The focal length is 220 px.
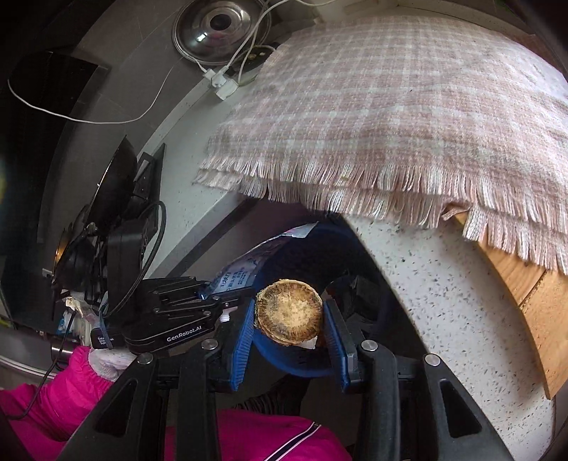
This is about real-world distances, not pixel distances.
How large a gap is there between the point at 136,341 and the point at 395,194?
236 mm

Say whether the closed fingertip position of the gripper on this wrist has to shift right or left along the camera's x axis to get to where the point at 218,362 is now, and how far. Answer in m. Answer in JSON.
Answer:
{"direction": "left", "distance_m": 0.026}

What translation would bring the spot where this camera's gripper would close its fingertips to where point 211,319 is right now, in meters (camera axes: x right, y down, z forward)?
(-0.068, 0.030, 0.052)

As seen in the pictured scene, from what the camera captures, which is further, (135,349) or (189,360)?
(135,349)

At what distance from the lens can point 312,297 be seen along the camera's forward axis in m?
0.120

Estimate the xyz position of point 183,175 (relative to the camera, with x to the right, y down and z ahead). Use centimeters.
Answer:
(-20.7, -14.2, 38.7)

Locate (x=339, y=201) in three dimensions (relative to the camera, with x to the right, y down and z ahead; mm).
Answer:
(46, -38, 183)

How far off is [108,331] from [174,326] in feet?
0.204

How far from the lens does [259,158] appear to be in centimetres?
25.7

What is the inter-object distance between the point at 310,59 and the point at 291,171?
0.872 feet

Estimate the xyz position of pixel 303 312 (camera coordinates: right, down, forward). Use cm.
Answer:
(0.9, 3.6, 11.6)

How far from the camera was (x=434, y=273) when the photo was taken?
0.126 meters

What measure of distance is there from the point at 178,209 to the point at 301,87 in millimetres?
286

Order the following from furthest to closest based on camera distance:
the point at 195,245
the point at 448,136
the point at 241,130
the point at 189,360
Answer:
1. the point at 195,245
2. the point at 241,130
3. the point at 448,136
4. the point at 189,360

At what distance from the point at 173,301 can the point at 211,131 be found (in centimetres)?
34.4

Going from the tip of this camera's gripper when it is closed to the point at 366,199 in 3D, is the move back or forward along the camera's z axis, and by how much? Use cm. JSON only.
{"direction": "forward", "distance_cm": 3.9}

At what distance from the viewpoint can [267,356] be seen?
1.075 ft

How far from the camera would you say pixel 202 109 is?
0.498 meters

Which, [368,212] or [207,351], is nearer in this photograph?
[207,351]

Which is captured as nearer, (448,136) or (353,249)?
(448,136)

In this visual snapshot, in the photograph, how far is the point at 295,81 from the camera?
0.277 m

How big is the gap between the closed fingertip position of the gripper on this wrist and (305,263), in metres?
0.337

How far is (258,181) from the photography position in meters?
0.260

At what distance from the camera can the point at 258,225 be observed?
1.253 ft

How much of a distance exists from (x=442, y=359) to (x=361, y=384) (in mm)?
95

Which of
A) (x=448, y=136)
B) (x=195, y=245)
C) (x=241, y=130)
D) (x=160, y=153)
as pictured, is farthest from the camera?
(x=160, y=153)

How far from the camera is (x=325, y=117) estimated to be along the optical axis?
214mm
